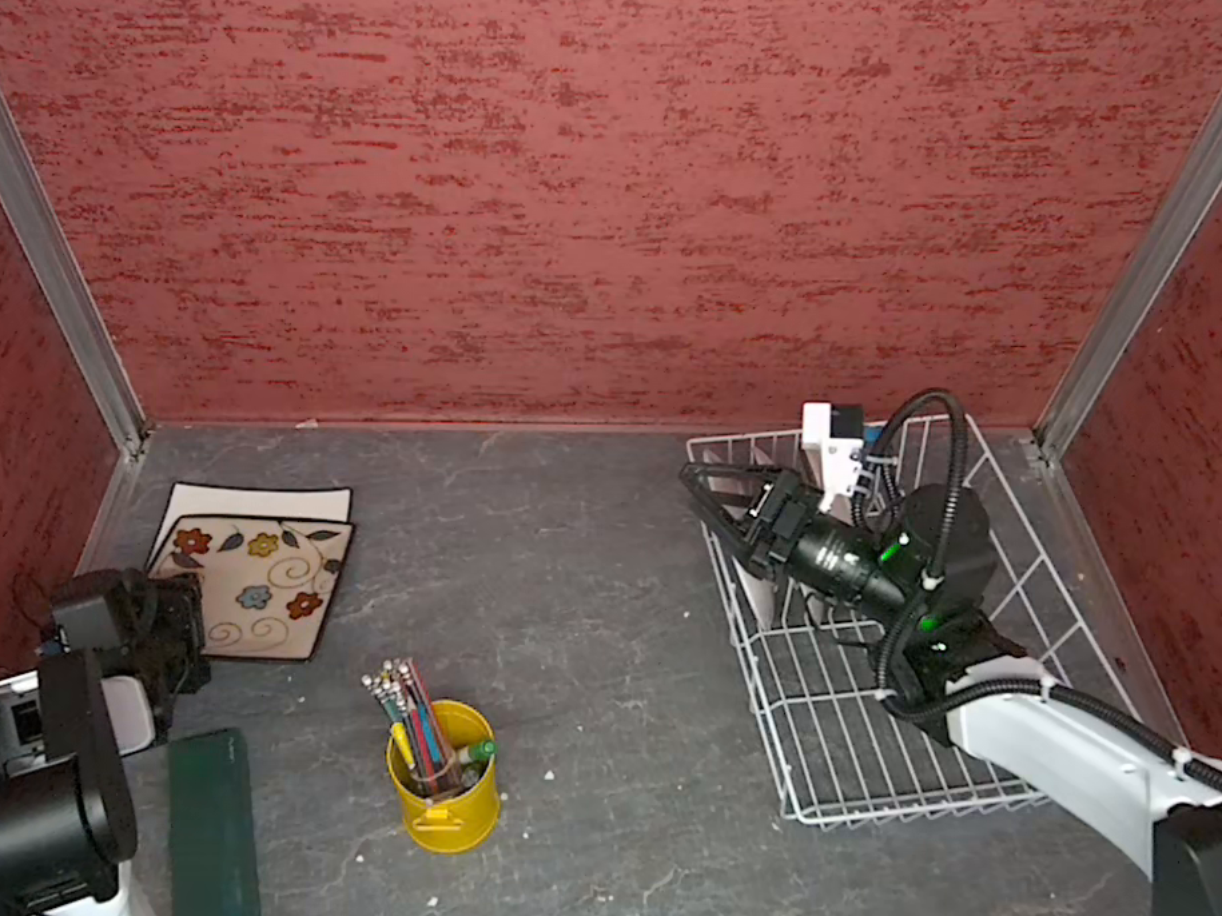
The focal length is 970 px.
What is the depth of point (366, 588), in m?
1.091
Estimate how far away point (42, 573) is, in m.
1.070
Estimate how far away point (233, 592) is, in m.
1.047
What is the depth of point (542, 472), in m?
1.215
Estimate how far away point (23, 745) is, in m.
0.563
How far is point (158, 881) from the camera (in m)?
0.867
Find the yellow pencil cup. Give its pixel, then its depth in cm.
(457, 821), 82.7 cm
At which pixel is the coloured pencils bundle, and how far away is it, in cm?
(433, 761), 84.2 cm
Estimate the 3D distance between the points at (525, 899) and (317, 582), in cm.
40.2
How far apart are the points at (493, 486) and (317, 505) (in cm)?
21.4
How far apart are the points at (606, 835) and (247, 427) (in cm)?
70.4
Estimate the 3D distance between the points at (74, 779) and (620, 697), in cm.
59.0
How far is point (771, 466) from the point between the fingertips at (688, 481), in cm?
8.8
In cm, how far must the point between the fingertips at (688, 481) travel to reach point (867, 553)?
15.0
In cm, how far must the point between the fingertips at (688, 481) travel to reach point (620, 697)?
30.9
